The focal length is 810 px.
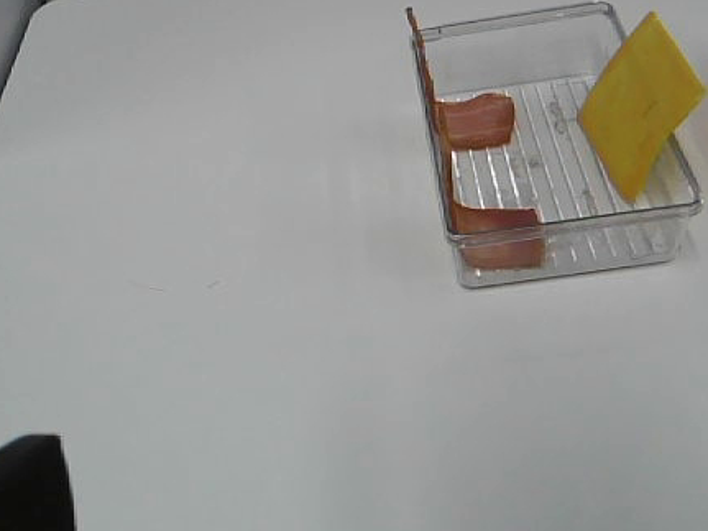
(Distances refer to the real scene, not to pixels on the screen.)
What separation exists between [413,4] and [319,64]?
0.325 feet

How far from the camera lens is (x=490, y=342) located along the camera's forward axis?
42.7 cm

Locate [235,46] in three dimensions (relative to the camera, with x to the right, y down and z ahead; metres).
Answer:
(-0.091, -0.169, 0.636)

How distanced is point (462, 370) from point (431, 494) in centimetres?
7.0

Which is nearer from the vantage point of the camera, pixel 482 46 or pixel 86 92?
pixel 482 46

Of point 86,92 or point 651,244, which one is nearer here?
point 651,244

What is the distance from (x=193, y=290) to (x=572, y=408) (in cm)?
22.6

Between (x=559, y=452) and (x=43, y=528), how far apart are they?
12.09 inches

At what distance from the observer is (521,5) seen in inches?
24.56

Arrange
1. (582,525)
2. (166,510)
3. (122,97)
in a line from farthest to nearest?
(122,97) → (166,510) → (582,525)

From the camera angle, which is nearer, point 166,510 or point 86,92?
point 166,510

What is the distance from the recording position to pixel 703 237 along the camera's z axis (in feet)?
1.486

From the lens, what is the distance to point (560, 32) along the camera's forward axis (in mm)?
537

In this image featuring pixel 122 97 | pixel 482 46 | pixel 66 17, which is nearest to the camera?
pixel 482 46

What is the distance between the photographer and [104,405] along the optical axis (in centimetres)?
43.6

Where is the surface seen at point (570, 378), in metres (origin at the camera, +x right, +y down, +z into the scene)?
(0.110, 0.058, 0.406)

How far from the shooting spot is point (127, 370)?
1.470 feet

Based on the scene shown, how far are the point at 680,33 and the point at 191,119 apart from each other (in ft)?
1.166

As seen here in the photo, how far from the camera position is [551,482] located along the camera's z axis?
37.2cm

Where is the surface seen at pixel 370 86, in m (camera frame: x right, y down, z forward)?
(0.012, -0.128, 0.583)

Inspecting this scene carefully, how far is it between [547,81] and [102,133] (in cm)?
31.5

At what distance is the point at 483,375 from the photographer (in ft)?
1.359

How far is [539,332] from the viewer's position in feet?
1.400
